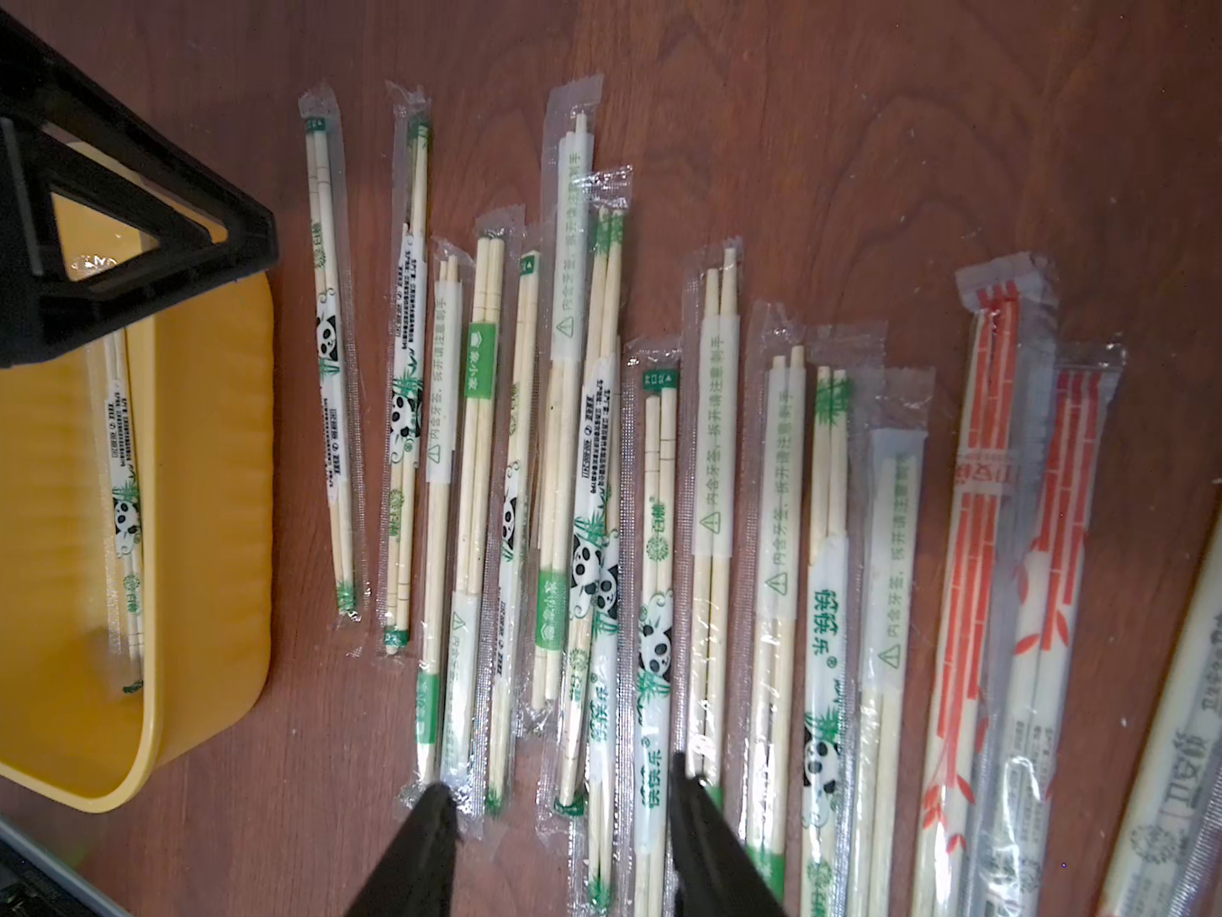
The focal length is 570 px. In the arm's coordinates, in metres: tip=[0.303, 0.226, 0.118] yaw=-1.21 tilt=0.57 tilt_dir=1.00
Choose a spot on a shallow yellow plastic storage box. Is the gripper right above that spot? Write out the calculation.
Shallow yellow plastic storage box: pixel (43, 717)
Going straight down, the gripper lands at: (687, 654)
Error right in the image: about -0.303 m
Error up in the image: about -0.051 m
Image right, in the arm's axes = (cos(yaw), sin(yaw)) = (cos(-1.21), sin(-1.21)) = (0.353, -0.936)
Image up, in the arm's axes = (-sin(yaw), cos(yaw)) = (0.936, 0.353)
Move = error right * image right + error up * image up = -0.303 * (0.353, -0.936) + (-0.051) * (0.936, 0.353) = (-0.155, 0.266) m
New position = tip + move = (0.303, 0.226) + (-0.155, 0.266) = (0.148, 0.492) m
Distance to move = sqrt((-0.155)^2 + 0.266^2) = 0.308 m
Lined up (within 0.02 m)? 0.308 >= 0.02, so no
